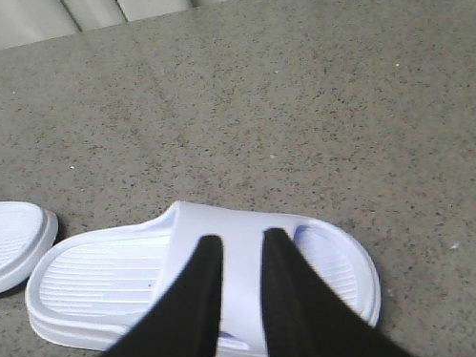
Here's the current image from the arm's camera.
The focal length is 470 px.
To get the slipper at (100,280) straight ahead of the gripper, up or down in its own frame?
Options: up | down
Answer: down
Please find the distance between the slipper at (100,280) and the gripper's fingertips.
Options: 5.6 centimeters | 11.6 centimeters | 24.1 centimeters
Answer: 24.1 centimeters
